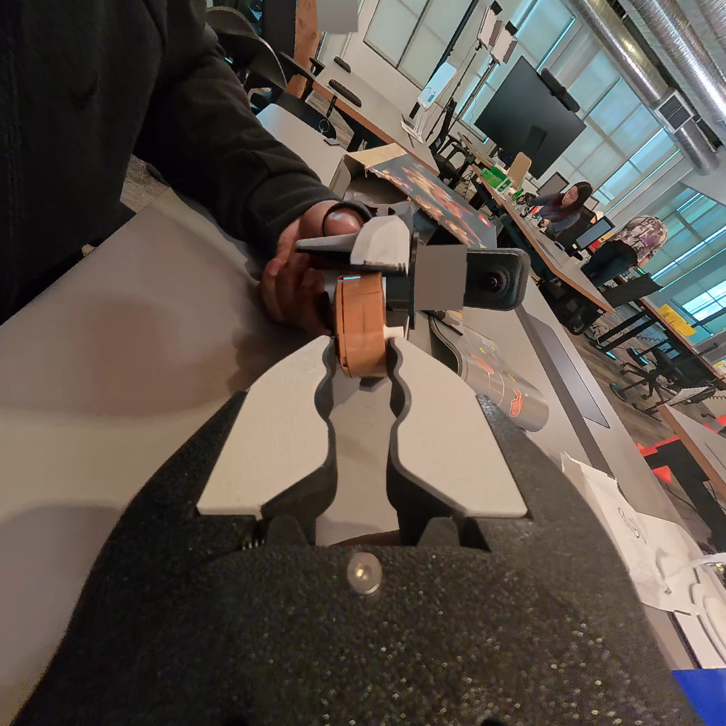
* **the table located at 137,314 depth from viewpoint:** 20.1 cm.
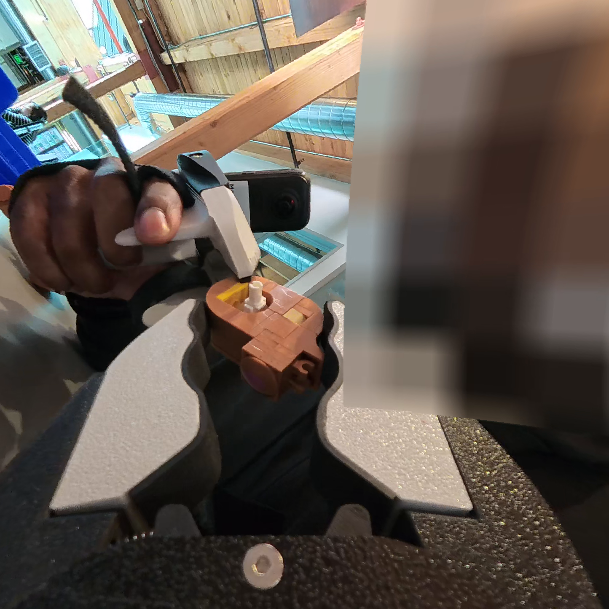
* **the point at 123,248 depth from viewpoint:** 18.0 cm.
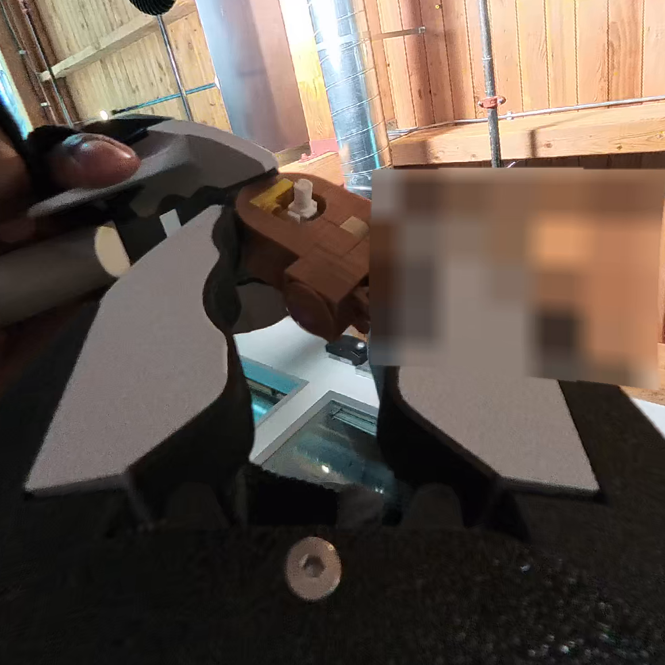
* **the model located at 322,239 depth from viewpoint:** 11.8 cm.
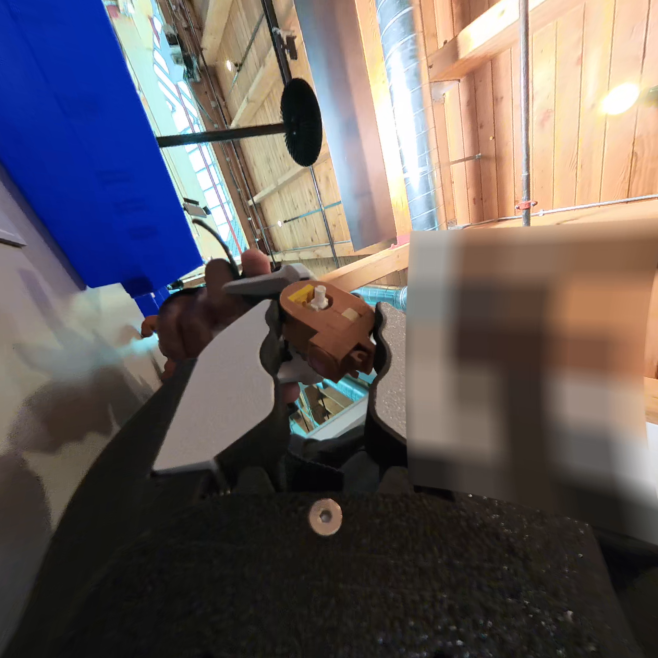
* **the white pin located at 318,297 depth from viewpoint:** 12.5 cm.
